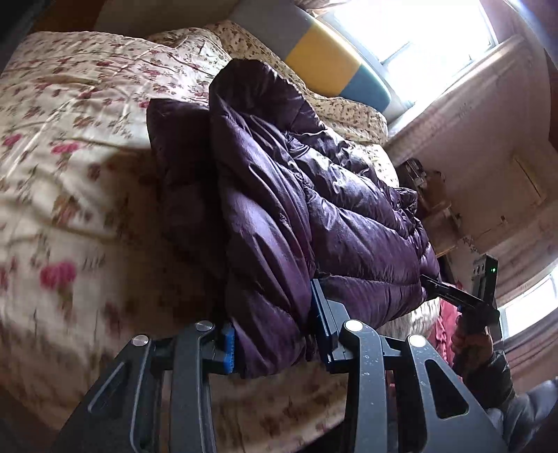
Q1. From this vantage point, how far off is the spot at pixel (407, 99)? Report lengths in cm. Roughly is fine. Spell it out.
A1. one hundred thirty centimetres

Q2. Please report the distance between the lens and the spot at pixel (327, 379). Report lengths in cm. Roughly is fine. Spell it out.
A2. twenty-one centimetres

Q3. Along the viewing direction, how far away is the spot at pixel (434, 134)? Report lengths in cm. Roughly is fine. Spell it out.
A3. one hundred twenty-eight centimetres

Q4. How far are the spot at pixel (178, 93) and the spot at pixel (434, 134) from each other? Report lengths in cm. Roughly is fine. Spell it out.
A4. one hundred eighty-six centimetres

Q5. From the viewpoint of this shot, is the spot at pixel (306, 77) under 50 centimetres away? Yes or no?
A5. no

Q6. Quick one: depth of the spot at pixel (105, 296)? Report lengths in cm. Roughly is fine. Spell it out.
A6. ten centimetres

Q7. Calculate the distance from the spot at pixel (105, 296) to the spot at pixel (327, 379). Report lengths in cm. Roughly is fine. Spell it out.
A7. twenty-four centimetres

